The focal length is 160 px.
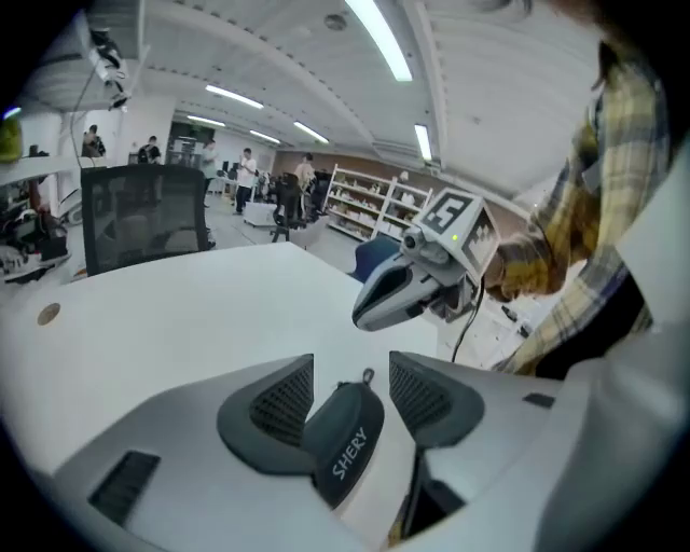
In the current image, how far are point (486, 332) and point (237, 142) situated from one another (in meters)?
8.04

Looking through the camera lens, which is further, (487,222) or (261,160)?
(261,160)

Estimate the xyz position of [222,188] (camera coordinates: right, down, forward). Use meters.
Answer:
(-4.011, -2.761, 4.106)

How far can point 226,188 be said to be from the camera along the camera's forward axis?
4021mm

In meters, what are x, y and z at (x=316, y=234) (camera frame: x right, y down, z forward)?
(-0.285, -0.360, 1.436)

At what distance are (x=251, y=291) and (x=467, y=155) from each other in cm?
418.2

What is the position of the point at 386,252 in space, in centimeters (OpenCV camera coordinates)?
(30.7, -17.1, 127.5)

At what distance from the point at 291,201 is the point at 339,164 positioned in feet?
10.35

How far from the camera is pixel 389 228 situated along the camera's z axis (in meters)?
4.14

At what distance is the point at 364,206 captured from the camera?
4.37 m

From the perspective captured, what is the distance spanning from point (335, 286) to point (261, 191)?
458.6cm

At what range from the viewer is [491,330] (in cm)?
235.6

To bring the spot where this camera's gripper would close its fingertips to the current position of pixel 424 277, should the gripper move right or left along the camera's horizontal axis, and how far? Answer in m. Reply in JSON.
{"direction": "right", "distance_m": 0.071}

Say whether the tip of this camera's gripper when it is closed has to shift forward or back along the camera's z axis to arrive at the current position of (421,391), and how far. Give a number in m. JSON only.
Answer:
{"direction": "back", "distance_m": 0.038}

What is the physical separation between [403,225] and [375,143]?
2248 millimetres

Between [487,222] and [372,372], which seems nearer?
[487,222]

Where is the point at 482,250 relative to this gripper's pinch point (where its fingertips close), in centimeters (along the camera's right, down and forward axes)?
(13.0, -7.8, 2.9)

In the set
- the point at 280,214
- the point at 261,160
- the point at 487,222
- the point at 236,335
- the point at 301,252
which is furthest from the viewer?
the point at 261,160

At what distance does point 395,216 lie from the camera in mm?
4119

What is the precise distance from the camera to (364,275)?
133.8 cm

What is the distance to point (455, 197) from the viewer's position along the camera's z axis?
0.15 meters

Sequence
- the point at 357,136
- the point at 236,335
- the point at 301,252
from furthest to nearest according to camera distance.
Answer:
1. the point at 357,136
2. the point at 301,252
3. the point at 236,335

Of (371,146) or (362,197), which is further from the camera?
(362,197)

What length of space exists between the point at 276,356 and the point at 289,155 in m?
6.68

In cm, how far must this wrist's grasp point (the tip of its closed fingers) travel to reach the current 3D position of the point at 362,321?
7.0

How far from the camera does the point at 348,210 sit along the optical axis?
463.8 centimetres

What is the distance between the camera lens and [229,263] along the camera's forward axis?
0.36 metres
